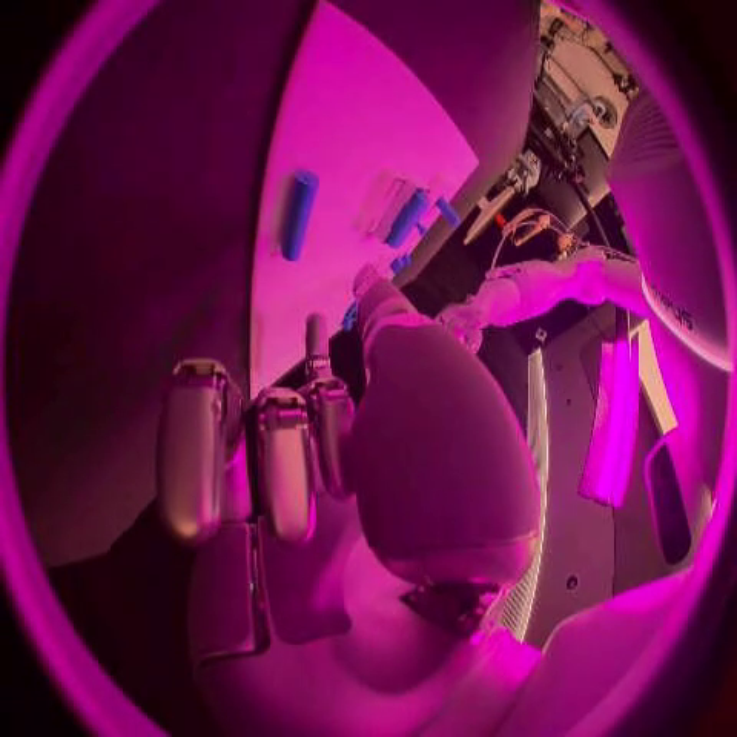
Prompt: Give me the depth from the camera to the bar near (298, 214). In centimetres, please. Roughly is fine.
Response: 10cm.

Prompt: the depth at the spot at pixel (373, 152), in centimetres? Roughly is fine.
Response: 12cm.

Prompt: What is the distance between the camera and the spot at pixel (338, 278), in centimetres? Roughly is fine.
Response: 26cm.

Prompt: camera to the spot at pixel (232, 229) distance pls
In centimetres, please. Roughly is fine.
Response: 10cm.

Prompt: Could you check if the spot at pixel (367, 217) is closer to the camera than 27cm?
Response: Yes.

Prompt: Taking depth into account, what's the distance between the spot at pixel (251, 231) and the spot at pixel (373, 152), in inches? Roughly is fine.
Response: 4in.

